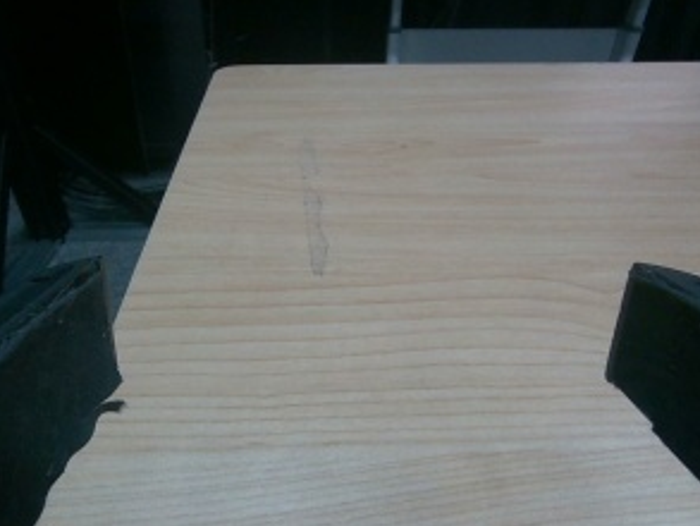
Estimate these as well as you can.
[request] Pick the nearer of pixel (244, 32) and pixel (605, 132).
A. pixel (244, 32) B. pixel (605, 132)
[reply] B
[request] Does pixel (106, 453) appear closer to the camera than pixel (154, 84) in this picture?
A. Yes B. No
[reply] A
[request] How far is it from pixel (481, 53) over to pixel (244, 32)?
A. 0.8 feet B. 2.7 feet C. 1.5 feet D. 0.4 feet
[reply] B
